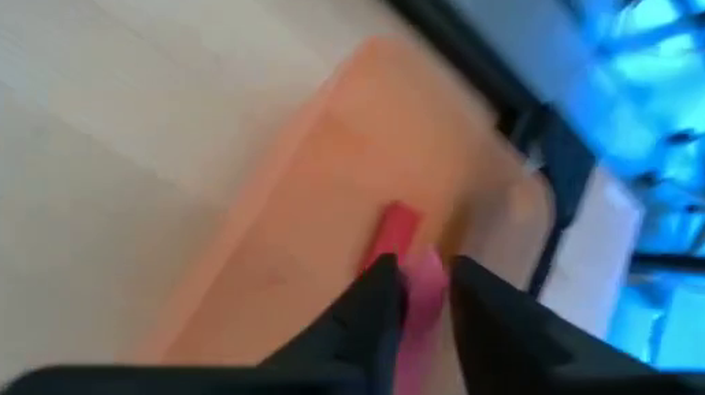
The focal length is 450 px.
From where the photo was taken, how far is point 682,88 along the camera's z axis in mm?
2101

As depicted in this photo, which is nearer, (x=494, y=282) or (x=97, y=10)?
(x=494, y=282)

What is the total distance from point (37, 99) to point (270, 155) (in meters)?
0.094

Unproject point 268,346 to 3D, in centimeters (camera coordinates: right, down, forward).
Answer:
(-4.0, 7.3, 21.6)

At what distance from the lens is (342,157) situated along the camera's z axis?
0.779 feet

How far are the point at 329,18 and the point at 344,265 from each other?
5.18 inches

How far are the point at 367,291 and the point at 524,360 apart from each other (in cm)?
3.2

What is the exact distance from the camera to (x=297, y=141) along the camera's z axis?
22.5 cm

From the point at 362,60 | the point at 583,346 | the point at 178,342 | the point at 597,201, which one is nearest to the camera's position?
the point at 583,346

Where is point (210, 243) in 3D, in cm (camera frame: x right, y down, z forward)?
(-6.4, 2.1, 20.4)

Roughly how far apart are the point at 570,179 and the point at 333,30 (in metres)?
0.189

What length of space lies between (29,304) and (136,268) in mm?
38

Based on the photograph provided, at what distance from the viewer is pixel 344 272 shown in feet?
0.776

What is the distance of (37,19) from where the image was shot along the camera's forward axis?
17.7 centimetres

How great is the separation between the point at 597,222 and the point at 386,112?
225 millimetres

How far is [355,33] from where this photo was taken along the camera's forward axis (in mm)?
243

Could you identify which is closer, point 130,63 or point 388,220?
point 130,63

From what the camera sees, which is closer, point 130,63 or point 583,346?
point 583,346

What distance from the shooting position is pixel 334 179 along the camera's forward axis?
0.771 ft

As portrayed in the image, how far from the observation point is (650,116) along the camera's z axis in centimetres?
194.9

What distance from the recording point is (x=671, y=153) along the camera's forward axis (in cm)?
201.4

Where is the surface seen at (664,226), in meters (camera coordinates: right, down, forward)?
(1.427, 0.131, 1.929)

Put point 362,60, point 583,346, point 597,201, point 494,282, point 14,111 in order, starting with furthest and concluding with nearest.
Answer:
point 597,201 → point 362,60 → point 14,111 → point 494,282 → point 583,346
